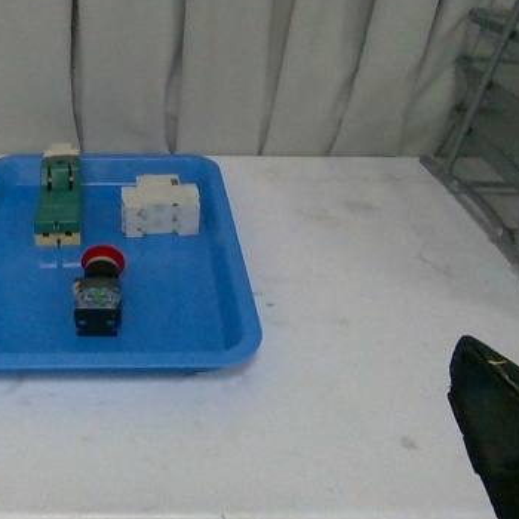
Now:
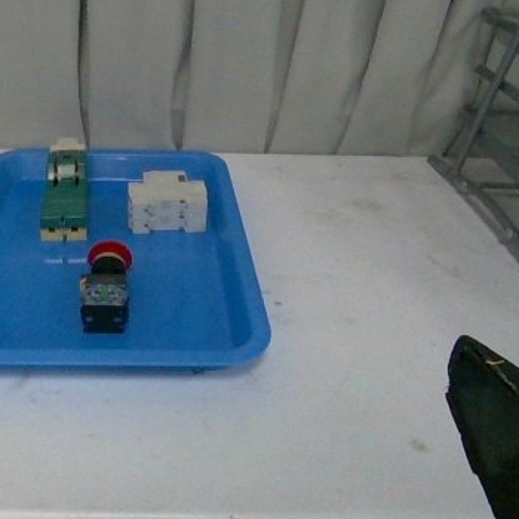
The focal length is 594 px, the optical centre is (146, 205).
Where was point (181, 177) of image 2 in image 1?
[174, 180]
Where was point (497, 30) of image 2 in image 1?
[484, 30]
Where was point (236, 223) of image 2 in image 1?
[228, 225]
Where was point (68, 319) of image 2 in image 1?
[62, 323]
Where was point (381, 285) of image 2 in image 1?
[373, 285]
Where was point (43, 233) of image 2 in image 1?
[37, 238]
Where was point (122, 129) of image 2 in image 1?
[115, 134]
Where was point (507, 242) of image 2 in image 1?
[498, 240]
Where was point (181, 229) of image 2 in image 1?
[174, 232]
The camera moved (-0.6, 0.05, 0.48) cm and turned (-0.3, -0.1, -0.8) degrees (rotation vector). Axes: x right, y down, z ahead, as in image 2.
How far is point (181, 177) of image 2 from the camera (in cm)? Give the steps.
In image 1: (174, 180)
Lens distortion: small
Corrected for the turn = (174, 180) rotated by (0.3, 0.1, 0.8) degrees = (175, 177)
Disparity in x = 175 - 181 = -6 px, too small to triangulate
Depth ≈ 61.9 cm
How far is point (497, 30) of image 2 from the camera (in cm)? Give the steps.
In image 1: (484, 30)
Lens distortion: small
Corrected for the turn = (484, 30) rotated by (0.3, 0.1, 0.8) degrees = (488, 31)
Disparity in x = 488 - 497 = -9 px, too small to triangulate
Depth ≈ 61.6 cm
